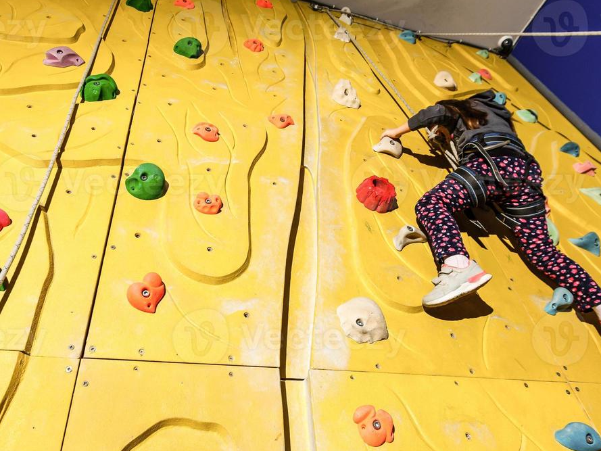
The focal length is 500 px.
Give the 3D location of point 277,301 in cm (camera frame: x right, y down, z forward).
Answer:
(-9, 26, 173)

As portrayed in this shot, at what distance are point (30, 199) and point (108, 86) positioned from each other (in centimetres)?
67

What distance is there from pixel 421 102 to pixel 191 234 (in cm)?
183

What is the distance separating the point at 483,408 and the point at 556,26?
3.10 meters

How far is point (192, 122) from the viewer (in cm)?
217

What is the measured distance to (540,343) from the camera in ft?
6.61

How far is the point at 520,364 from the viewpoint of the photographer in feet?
6.25

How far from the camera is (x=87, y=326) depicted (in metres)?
1.46

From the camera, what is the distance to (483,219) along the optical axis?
2403mm

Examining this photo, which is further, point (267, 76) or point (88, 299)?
point (267, 76)

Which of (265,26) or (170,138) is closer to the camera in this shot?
(170,138)

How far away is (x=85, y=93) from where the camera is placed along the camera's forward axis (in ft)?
6.67

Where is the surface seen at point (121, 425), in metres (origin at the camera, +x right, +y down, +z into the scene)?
(-0.49, 0.54, 1.32)

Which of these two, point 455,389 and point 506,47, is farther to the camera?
point 506,47

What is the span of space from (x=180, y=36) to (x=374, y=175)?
1.28 m

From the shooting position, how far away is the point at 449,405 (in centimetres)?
169

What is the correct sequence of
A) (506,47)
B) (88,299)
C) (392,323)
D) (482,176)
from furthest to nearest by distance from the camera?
(506,47) → (482,176) → (392,323) → (88,299)

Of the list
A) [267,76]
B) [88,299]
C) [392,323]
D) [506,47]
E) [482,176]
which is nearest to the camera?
[88,299]

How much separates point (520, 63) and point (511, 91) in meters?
0.50

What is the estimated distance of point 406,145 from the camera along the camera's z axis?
2625 millimetres

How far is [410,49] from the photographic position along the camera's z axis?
3.52 meters

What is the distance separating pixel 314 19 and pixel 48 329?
2.71 meters

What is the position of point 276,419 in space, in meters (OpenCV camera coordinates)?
(-0.08, 0.56, 1.48)
